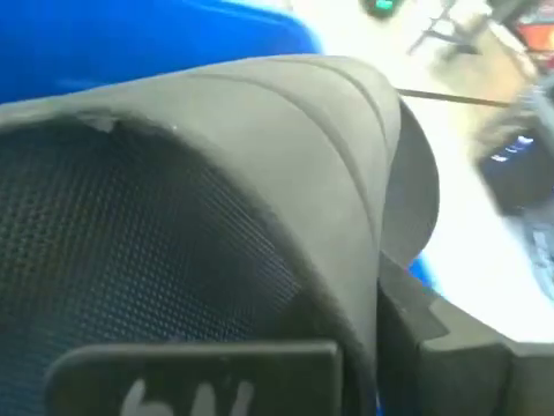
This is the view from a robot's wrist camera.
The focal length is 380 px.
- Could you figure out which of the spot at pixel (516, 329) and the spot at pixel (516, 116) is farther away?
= spot at pixel (516, 116)
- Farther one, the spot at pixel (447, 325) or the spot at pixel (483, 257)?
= spot at pixel (483, 257)
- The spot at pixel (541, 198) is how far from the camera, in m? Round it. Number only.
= 2.3
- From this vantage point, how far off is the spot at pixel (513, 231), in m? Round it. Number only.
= 2.5
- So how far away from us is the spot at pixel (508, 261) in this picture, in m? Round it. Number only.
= 2.3
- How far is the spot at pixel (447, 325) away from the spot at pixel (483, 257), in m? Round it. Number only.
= 2.5
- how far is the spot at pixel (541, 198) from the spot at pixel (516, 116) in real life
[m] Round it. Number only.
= 0.7
